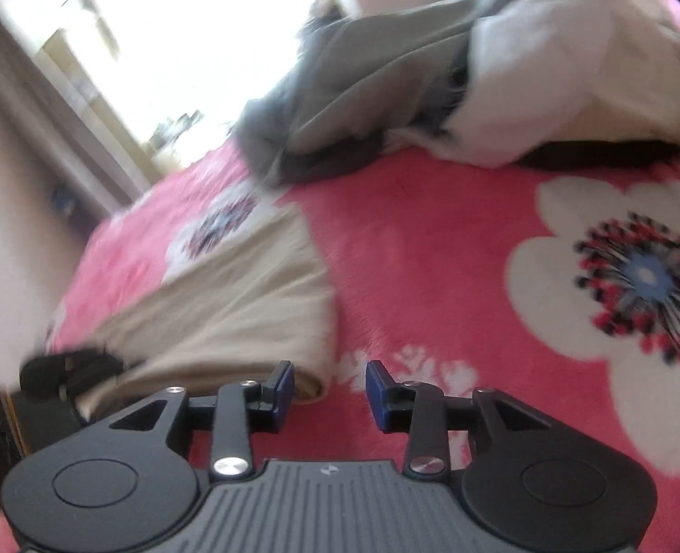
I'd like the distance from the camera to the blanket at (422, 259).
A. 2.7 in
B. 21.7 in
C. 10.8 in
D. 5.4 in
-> C
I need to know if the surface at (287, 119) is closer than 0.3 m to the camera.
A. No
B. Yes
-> A
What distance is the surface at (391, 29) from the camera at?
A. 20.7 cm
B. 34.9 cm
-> B
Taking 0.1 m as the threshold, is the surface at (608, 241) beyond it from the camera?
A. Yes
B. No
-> A
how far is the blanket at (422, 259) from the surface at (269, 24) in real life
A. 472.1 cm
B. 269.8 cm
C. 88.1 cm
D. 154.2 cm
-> B
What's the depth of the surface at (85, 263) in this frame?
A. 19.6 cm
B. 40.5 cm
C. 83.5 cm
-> C
